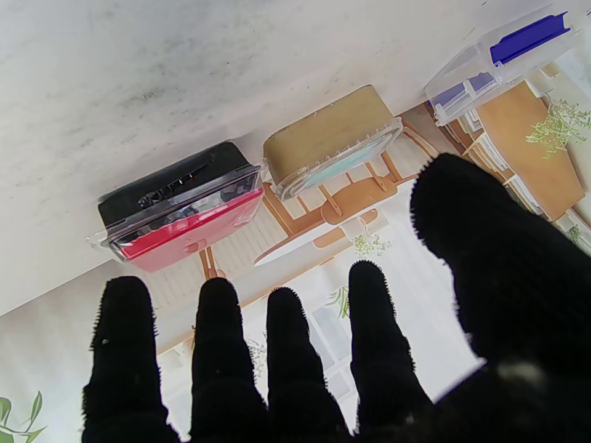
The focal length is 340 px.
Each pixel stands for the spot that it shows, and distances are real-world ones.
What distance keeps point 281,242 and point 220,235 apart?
23.7 centimetres

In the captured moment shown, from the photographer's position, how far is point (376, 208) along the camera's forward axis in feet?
2.218

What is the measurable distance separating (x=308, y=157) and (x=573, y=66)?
2.980ft

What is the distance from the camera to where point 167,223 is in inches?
11.74

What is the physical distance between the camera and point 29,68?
0.145 meters

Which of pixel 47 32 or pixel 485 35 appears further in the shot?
pixel 485 35

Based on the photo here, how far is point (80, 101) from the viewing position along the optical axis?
0.178 metres

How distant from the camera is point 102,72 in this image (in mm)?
167

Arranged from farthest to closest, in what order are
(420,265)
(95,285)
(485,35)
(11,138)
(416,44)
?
(420,265) → (95,285) → (485,35) → (416,44) → (11,138)

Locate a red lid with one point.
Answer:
(202, 233)

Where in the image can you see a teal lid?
(351, 159)

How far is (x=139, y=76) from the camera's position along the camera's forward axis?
18.2 cm

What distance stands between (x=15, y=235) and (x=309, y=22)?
0.273 m

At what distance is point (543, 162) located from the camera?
0.815 metres

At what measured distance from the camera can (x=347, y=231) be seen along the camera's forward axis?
648mm

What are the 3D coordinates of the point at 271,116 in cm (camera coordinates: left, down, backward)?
(2.2, -10.1, -32.8)

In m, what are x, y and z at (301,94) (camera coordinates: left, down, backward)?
(-0.007, -0.117, -0.313)

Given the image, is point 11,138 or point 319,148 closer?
point 11,138

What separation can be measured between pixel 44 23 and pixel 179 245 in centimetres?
23.5
